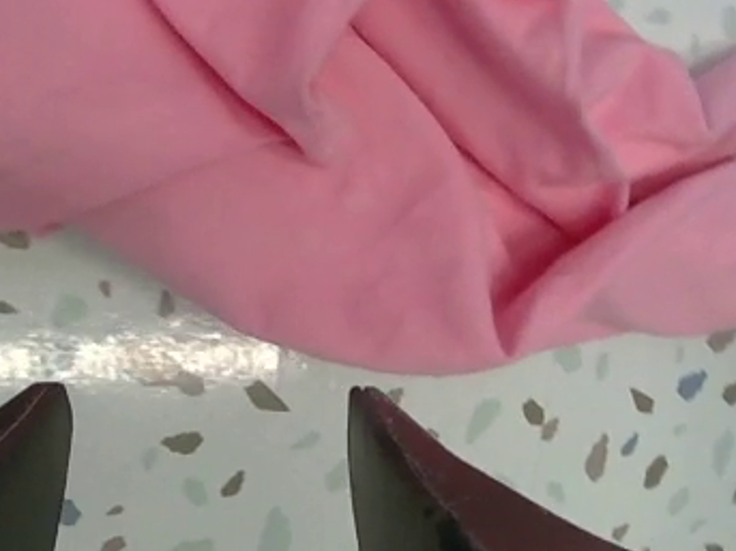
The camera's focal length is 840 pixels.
- TCP to the pink cloth at (241,9) along tool axis: 127 mm
